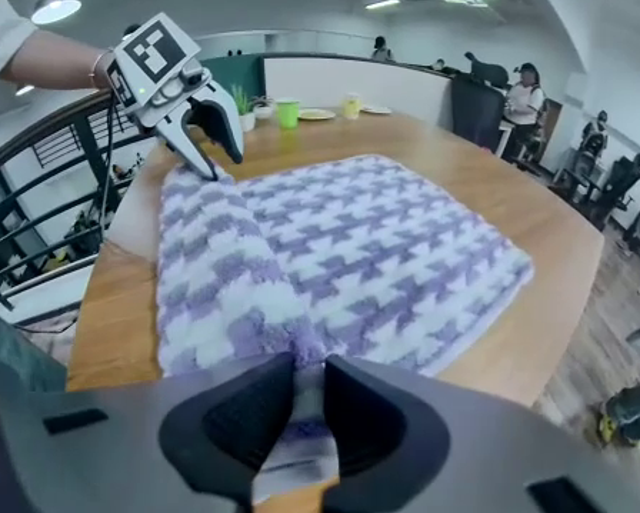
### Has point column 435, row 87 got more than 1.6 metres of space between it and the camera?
nope

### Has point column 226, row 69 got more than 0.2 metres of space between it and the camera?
yep

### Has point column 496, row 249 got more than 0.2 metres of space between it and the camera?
yep

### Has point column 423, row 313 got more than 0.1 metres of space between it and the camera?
yep

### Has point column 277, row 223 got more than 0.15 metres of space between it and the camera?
yep

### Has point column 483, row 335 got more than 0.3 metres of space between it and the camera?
nope

